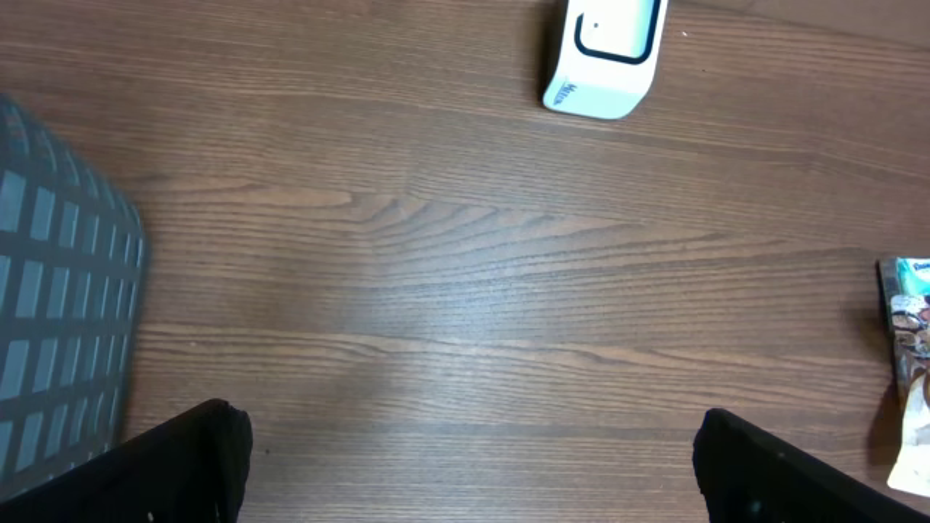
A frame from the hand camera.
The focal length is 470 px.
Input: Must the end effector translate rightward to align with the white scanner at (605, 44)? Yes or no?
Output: Yes.
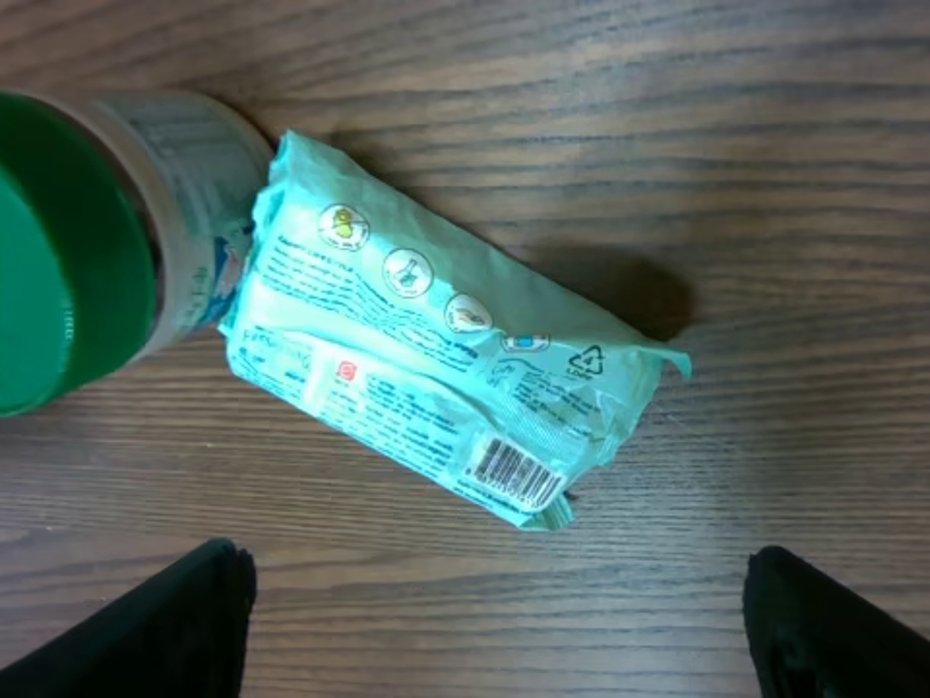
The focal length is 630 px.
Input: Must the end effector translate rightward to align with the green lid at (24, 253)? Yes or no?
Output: No.
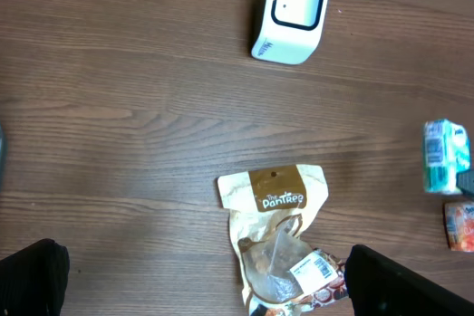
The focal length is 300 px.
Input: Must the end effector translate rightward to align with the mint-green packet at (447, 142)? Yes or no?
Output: Yes.
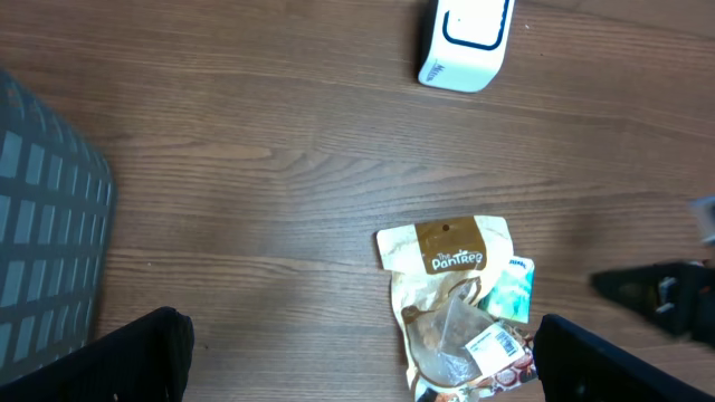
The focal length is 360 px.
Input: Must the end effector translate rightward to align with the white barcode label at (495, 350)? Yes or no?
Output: Yes.
